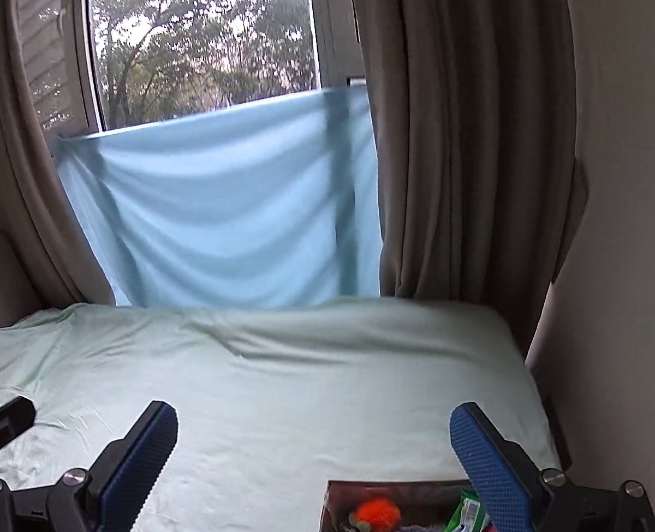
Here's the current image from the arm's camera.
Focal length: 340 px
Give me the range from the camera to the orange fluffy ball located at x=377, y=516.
0.388 m
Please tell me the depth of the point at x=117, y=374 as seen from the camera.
0.790 m
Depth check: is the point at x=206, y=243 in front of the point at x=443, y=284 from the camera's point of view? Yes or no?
No
